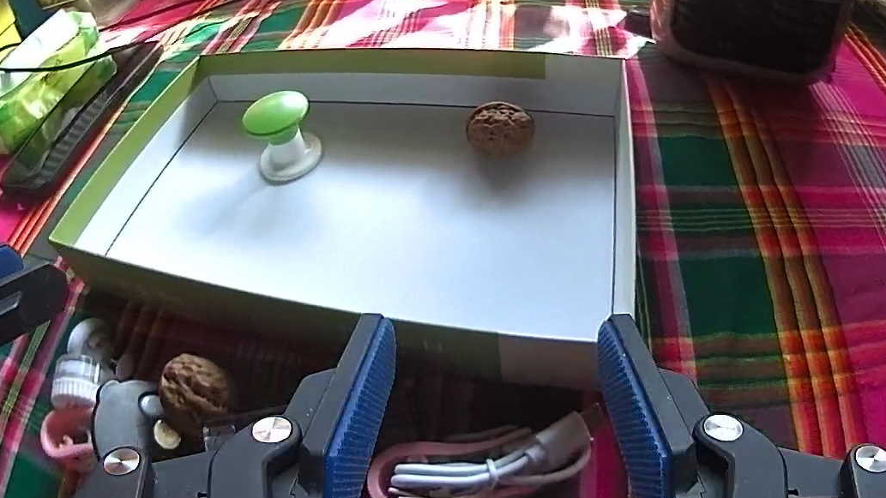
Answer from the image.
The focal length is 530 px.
To get to the green cap at (273, 120), must the walnut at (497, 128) move right or left in the picture?
left
Given a maximum jaw aperture of 2 in, is the walnut too wide to be grasped between the jaws? (Y/N)
N
